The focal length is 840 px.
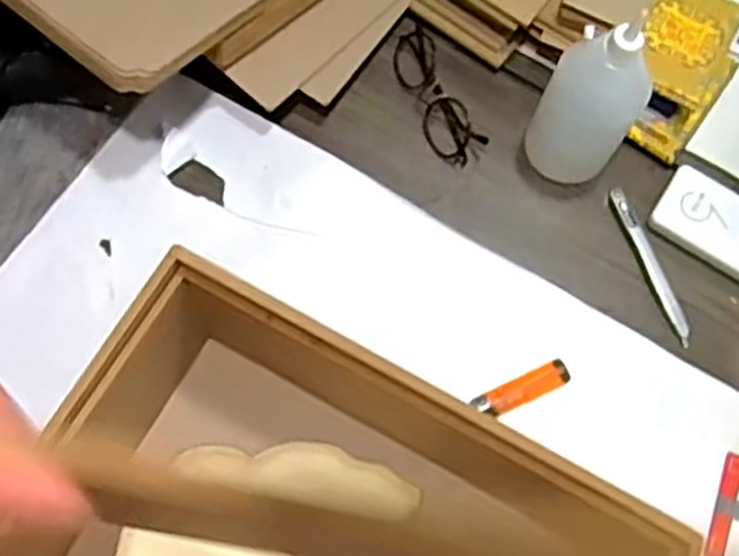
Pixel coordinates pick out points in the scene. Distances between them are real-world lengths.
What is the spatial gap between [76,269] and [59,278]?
1.4 centimetres

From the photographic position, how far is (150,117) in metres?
0.720

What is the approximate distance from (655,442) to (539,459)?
0.209 metres

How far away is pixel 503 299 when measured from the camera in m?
0.708

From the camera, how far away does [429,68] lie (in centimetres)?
74.0

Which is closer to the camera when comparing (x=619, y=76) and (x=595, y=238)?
(x=619, y=76)

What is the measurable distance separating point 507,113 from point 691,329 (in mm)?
246

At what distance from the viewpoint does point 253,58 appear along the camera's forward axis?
700 mm

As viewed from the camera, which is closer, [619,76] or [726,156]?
[619,76]

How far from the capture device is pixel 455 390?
2.179 ft

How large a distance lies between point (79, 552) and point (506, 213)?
16.70 inches

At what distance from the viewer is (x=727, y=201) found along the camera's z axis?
28.26 inches

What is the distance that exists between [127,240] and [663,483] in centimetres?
46.7

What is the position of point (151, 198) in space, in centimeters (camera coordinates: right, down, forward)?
(-18.0, -6.6, 70.1)

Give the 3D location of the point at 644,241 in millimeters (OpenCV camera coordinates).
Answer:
(235, -31, 710)

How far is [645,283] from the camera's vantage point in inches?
27.51

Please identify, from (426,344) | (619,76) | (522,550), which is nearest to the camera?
(522,550)

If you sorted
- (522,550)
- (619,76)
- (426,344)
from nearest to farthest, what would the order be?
1. (522,550)
2. (619,76)
3. (426,344)

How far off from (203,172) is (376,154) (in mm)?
150

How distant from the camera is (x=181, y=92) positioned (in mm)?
739

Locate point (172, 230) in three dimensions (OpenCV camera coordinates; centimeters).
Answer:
(-16.1, -3.9, 69.3)

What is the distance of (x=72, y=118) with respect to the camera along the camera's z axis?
714mm
